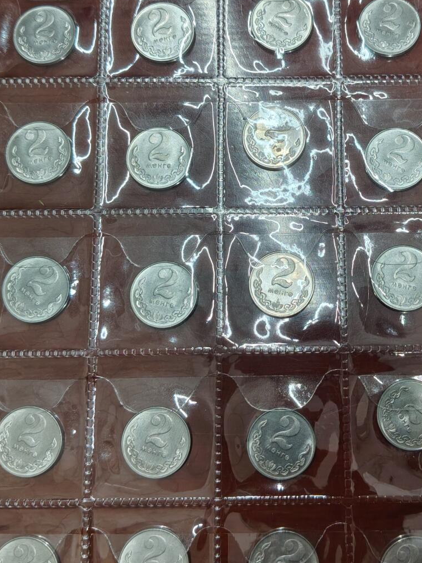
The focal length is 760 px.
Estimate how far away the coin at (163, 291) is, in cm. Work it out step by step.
Opposite edges: (129, 294), (198, 294)
Real span ≈ 2.0 cm
Span in pixels = 198 - 129 = 69 px
Depth = focal length × real span / span in pixels = 760 × 2.0 / 69 = 22.0 cm
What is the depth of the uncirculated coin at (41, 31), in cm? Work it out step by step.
Opposite edges: (13, 34), (76, 34)
Real span ≈ 2.0 cm
Span in pixels = 76 - 13 = 63 px
Depth = focal length × real span / span in pixels = 760 × 2.0 / 63 = 24.1 cm
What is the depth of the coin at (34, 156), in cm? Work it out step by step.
Opposite edges: (5, 153), (71, 153)
Real span ≈ 2.0 cm
Span in pixels = 71 - 5 = 66 px
Depth = focal length × real span / span in pixels = 760 × 2.0 / 66 = 23.0 cm
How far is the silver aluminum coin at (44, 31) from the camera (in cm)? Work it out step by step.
Opposite edges: (13, 35), (76, 35)
Real span ≈ 2.0 cm
Span in pixels = 76 - 13 = 63 px
Depth = focal length × real span / span in pixels = 760 × 2.0 / 63 = 24.1 cm
